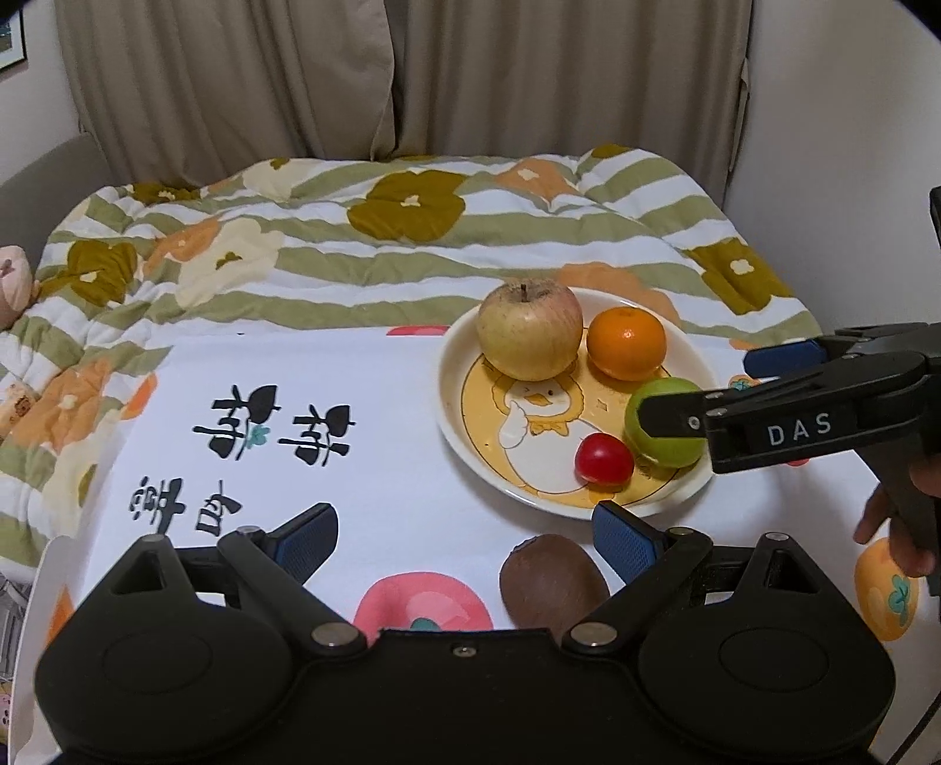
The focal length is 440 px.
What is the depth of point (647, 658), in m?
0.053
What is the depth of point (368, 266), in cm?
74.7
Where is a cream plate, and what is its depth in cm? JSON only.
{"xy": [547, 418], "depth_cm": 28.8}
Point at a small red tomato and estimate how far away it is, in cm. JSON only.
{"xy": [603, 458], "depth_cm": 23.7}
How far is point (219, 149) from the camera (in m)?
1.090
